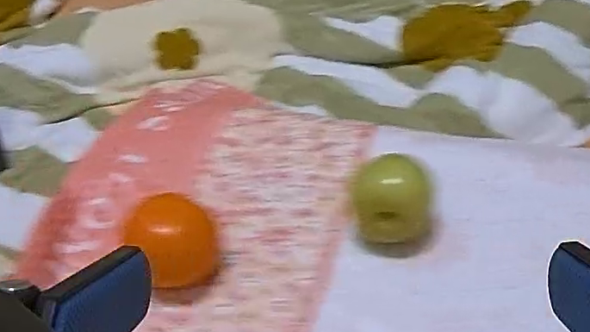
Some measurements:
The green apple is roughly 4.8 cm across.
